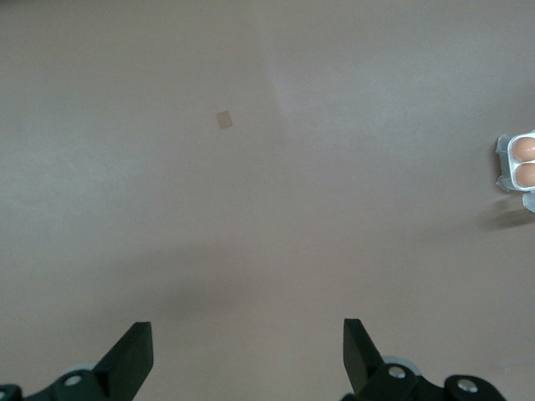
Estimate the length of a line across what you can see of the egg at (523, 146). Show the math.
Actual size ≈ 4.1 cm
Opposite edges: (523, 137), (523, 161)
Apparent size = 161 − 137 = 24 px
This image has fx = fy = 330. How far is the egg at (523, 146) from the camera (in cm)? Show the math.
Depth = focal length × actual size ÷ apparent size = 330 × 4.1 ÷ 24 = 56.4 cm
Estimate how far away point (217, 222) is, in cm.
60.3
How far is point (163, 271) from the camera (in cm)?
61.3
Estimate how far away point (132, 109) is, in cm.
58.2
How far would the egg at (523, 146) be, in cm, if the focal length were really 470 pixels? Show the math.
Depth = focal length × actual size ÷ apparent size = 470 × 4.1 ÷ 24 = 80.3 cm
